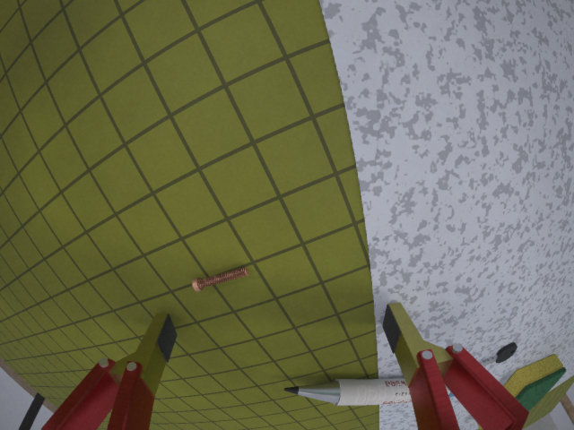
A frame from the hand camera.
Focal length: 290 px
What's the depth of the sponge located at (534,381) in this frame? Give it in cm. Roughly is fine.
approximately 17 cm

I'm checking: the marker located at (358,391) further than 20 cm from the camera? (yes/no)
no

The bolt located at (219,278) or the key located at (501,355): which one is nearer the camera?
the bolt

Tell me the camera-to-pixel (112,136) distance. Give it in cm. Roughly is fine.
approximately 10 cm

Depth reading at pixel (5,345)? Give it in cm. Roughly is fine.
approximately 17 cm

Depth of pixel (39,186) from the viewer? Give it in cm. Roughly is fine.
approximately 10 cm

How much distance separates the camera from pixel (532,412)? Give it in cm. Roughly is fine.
approximately 28 cm

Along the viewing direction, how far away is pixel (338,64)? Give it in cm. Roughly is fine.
approximately 9 cm

